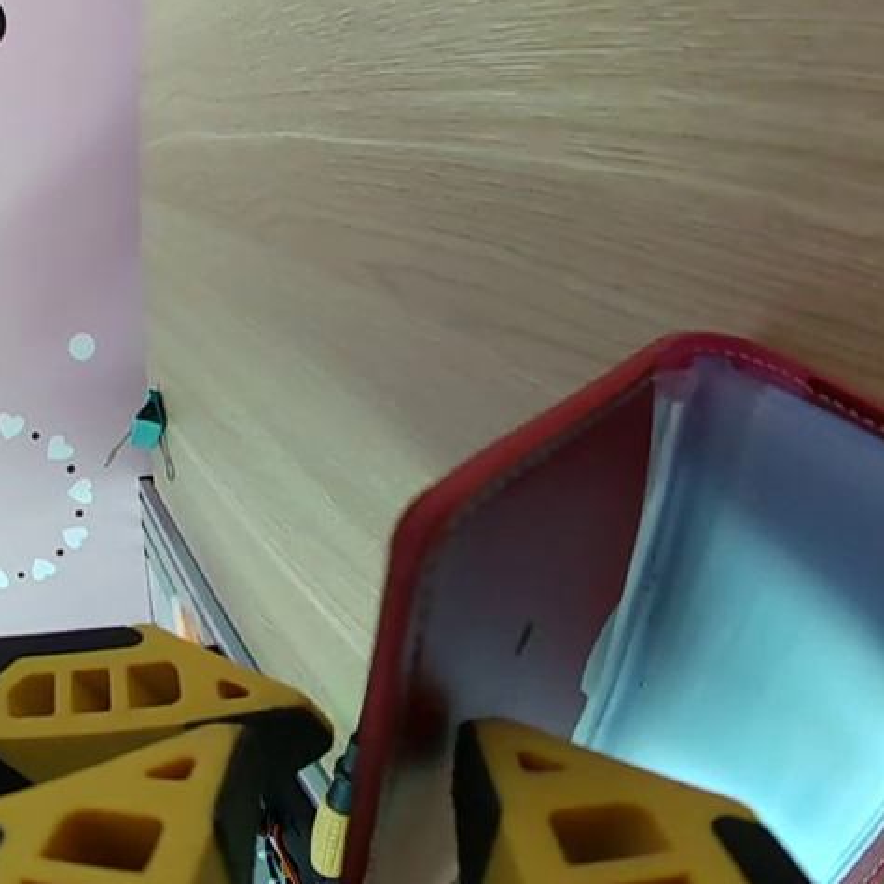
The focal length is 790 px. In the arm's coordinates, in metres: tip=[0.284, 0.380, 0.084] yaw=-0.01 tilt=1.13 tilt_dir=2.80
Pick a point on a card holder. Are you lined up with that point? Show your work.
Card holder: pixel (717, 573)
Spot straight below the gripper: (559, 686)
Gap right in the picture: about 0.000 m
Gap up in the picture: about 0.009 m
Picture right, in the arm's axes = (cos(yaw), sin(yaw)) = (cos(-0.01), sin(-0.01)) = (1.000, -0.010)
Picture up, in the arm's axes = (-sin(yaw), cos(yaw)) = (0.010, 1.000)
Move = gap right * picture right + gap up * picture up = 0.000 * (1.000, -0.010) + 0.009 * (0.010, 1.000) = (0.000, 0.009) m
New position = tip + move = (0.284, 0.380) + (0.000, 0.009) = (0.284, 0.389) m
Length of the move = sqrt(0.000^2 + 0.009^2) = 0.009 m
Lined up (within 0.02 m)? 0.009 < 0.02, so yes
